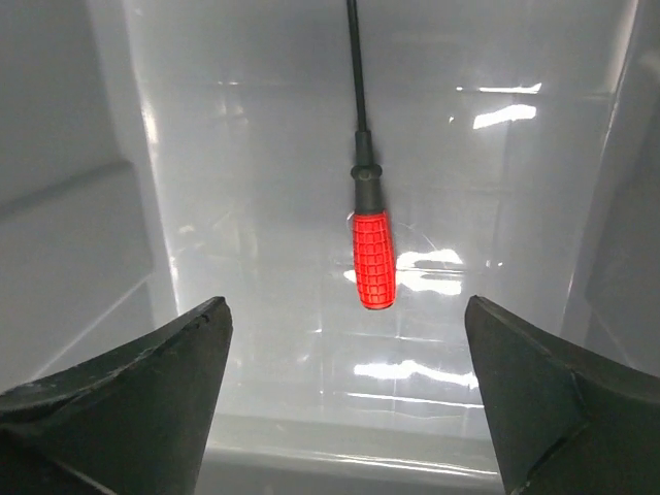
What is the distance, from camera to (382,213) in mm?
239

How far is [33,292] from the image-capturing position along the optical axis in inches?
7.48

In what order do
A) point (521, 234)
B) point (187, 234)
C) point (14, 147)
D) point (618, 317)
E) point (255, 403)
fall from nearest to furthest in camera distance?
point (14, 147)
point (618, 317)
point (521, 234)
point (187, 234)
point (255, 403)

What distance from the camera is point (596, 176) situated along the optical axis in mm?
223

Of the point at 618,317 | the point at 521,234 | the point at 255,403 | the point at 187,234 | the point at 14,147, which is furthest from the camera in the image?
the point at 255,403

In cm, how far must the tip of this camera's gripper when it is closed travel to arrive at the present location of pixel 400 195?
11.1

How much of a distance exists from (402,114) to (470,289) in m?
0.110

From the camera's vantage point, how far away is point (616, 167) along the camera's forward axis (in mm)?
216

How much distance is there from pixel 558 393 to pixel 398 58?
181mm

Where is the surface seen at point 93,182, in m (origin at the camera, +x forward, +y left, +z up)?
(0.222, 0.115, 0.032)

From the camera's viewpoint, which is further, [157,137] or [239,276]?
[239,276]

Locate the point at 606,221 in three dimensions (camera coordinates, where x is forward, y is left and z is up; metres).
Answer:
(0.226, -0.147, 0.014)

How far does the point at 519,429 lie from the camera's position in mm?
101

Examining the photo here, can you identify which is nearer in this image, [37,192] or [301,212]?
[37,192]

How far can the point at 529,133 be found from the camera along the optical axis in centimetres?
22.0

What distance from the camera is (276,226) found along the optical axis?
0.867 ft

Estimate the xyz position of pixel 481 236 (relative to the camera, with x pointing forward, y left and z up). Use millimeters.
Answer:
(247, -86, 6)

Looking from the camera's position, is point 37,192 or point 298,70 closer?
point 37,192

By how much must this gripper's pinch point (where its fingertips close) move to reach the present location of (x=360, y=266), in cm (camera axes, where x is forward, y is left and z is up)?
(9.7, -1.0, 0.8)

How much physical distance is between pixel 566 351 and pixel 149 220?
9.40 inches

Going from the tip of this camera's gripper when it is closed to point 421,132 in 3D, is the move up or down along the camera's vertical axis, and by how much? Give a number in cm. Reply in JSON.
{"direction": "up", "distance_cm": 7.8}

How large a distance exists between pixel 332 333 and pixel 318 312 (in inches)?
0.70

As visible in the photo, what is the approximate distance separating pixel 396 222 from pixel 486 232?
2.00 inches

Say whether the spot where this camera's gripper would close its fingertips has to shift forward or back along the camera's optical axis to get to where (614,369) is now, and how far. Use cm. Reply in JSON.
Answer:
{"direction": "back", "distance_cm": 6.7}

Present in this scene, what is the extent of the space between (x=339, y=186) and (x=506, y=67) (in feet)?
0.338

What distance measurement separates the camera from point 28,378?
7.48 inches

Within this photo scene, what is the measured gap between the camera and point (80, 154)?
0.213m
